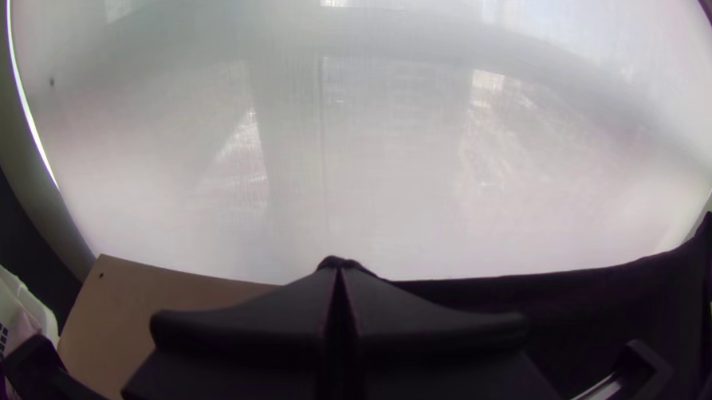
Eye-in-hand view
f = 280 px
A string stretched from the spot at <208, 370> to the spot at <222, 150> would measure 326 mm.
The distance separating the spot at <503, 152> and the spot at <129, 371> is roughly 451 mm.
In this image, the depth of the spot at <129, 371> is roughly 123 mm.
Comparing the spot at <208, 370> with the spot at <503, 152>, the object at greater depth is the spot at <503, 152>.
